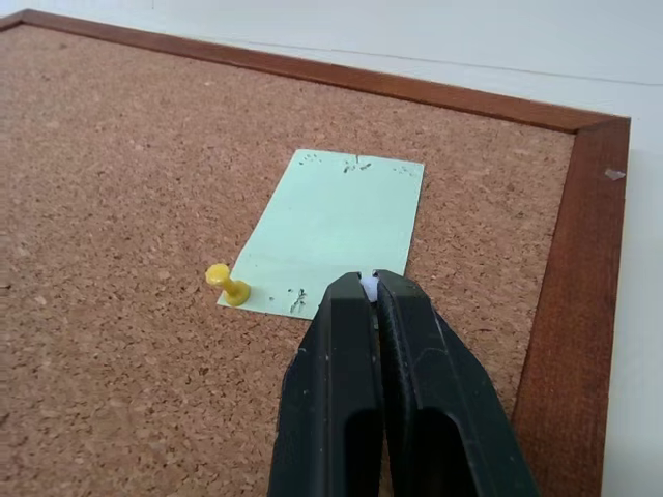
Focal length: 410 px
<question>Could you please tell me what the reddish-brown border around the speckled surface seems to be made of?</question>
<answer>Wood</answer>
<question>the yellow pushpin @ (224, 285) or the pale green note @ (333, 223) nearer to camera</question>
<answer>I'd say the yellow pushpin.</answer>
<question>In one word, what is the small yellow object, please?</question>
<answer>Pushpin</answer>
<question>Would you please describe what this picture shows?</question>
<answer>A dark two-fingered gripper reaches over a cork board with a wooden frame, on which there are a pale green piece of paper and a yellow pushpin.</answer>
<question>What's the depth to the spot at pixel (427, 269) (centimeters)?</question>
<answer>Maybe 11.9 cm.</answer>
